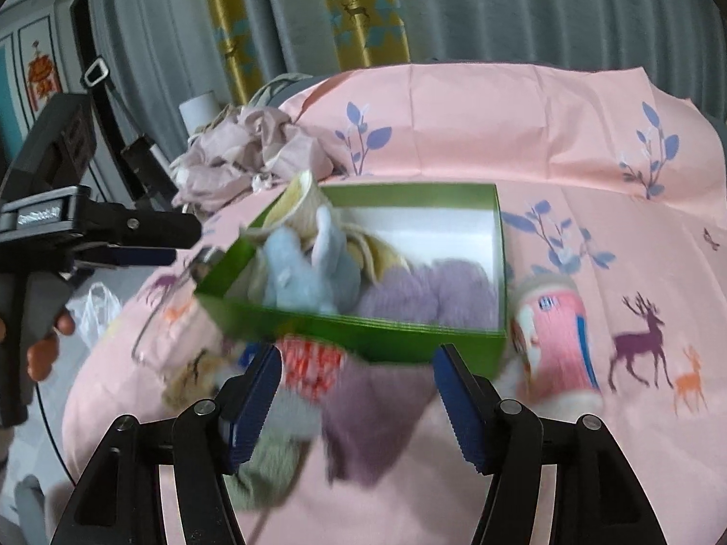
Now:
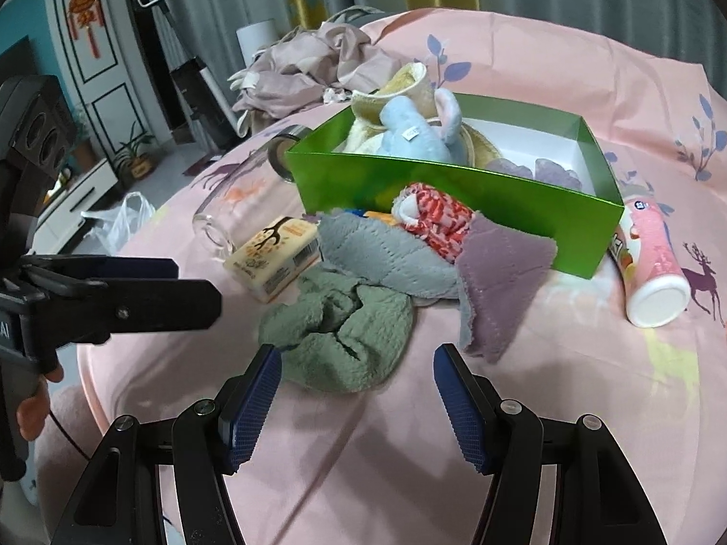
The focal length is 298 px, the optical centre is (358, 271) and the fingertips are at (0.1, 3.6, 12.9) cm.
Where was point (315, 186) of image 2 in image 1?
[223, 320]
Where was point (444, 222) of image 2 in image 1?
[309, 377]
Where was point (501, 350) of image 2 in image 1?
[374, 478]
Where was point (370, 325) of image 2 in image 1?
[264, 459]
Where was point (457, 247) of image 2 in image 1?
[323, 400]
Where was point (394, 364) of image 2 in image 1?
[286, 488]
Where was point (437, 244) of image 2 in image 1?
[305, 398]
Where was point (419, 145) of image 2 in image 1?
[294, 288]
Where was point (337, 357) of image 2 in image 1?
[234, 491]
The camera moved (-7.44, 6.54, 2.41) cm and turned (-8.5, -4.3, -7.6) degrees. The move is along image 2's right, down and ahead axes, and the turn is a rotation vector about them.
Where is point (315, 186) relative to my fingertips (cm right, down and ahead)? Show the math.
Match in image 1: (223, 320)
Lens distortion: too large to triangulate
Depth ~ 25.0 cm
Right of the camera ~ -3.7 cm
Down from the camera ~ -7.4 cm
From the fingertips = (right, down, depth) - fingertips = (-3.7, -7.4, 25.0) - (0.1, 3.6, 12.9) = (-3.8, -11.0, 12.1) cm
If I closed now, would that point be between the fingertips? no
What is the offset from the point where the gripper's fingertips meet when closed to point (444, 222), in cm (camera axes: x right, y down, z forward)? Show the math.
Match in image 1: (309, 377)
Lens distortion: small
With the camera's turn undone = (309, 377) rotated by (8.5, 4.3, 7.6) degrees = (323, 323)
Disparity in x = 323 - 444 = -121 px
Pixels from centre = 323 - 358 = -35 px
Depth = (focal length * move right - pixels from centre * move ahead) / disparity = (298 * (-7.44) - (-35) * 2.41) / (-121) = (-2217.12 - (-84.35)) / (-121) = -2132.77 / (-121) = 17.6 cm
Right of the camera ~ 5.3 cm
Down from the camera ~ -3.1 cm
From the fingertips = (right, down, depth) - fingertips = (5.3, -3.1, 17.6) - (0.1, 3.6, 12.9) = (5.2, -6.7, 4.7) cm
If I closed now, would that point be between the fingertips? no
